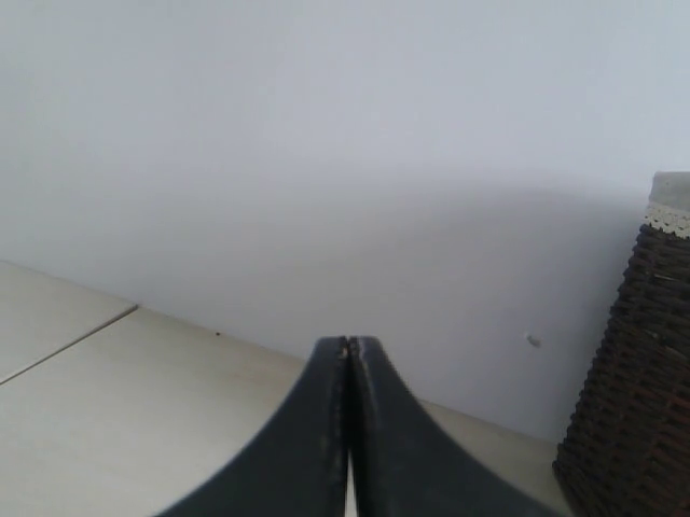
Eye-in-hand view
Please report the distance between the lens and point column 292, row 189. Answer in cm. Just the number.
67.5
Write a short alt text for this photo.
A dark gripper points over a bare, pale surface beside a plain wall, with a dark woven basket at the right edge.
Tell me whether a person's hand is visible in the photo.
No, none is visible.
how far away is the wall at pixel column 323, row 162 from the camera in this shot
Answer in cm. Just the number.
65.6
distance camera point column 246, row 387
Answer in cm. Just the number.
63.1
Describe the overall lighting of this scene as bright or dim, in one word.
Dim
